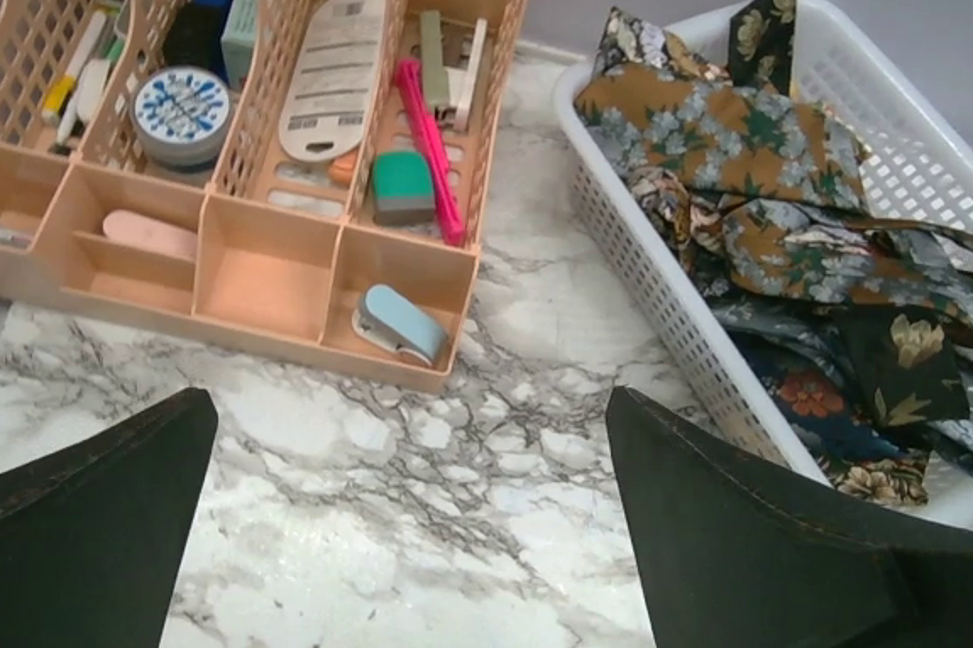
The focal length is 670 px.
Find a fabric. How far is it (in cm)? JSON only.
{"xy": [899, 349], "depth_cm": 35.4}
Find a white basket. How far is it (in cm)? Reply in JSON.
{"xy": [921, 168], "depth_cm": 47.5}
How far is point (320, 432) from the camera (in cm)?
43.1
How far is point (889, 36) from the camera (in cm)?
52.0
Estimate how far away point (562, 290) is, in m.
0.494
